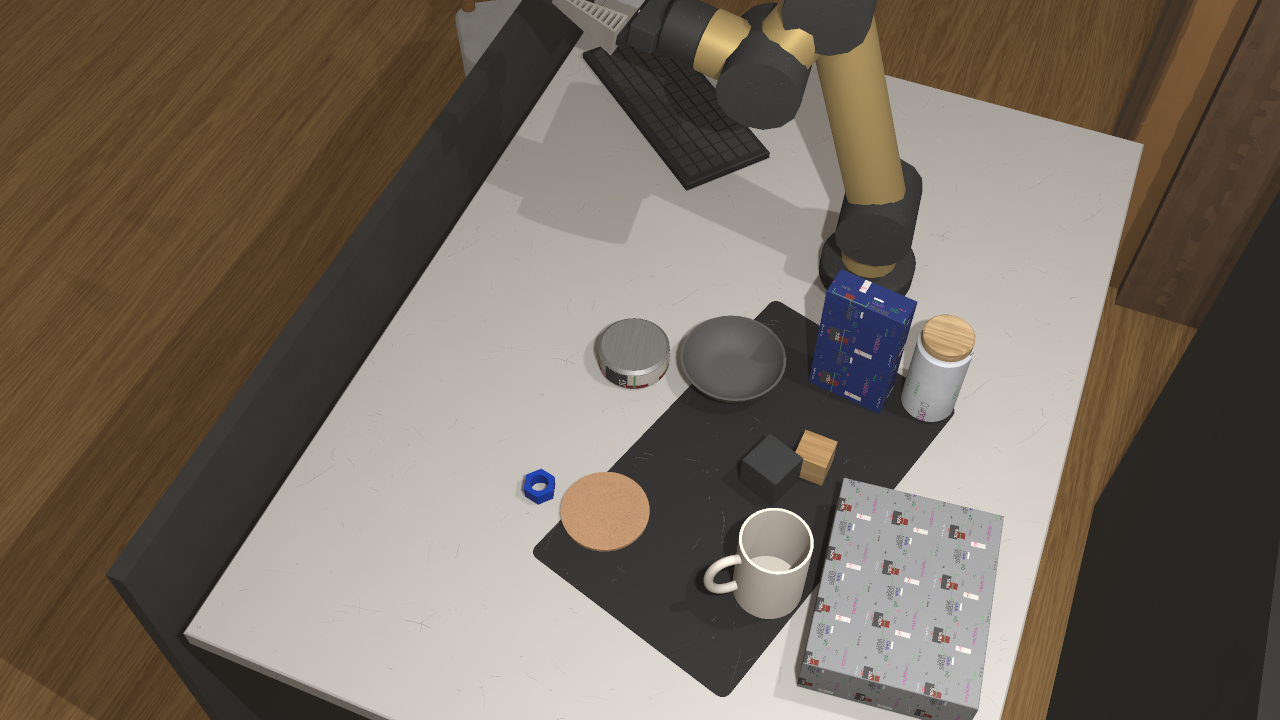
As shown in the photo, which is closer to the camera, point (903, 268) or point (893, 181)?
point (893, 181)

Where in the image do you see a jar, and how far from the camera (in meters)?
(938, 368), 1.401 meters

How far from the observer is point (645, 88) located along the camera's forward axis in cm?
180.0

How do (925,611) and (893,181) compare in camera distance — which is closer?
(925,611)

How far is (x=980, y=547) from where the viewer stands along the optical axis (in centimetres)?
132.7

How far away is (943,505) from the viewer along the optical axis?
1356mm

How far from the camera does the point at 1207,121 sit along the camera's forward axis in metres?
2.31

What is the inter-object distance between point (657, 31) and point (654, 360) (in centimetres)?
38.1

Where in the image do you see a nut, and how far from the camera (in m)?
(536, 479), 1.432 m

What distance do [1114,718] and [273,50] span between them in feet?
8.21

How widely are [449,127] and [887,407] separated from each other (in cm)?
64.5

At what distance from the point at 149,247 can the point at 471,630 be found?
1.82 m

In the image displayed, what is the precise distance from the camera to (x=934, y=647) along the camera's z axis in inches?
49.65

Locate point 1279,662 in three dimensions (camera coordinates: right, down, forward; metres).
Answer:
(0.579, 0.274, 1.159)

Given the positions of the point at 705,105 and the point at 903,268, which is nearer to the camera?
the point at 903,268

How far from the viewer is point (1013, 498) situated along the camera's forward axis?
143.1 cm

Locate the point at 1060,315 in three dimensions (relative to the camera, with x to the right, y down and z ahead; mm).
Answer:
(521, -55, 1585)

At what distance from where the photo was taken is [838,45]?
1291 mm

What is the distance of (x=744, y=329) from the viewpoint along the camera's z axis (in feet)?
5.05
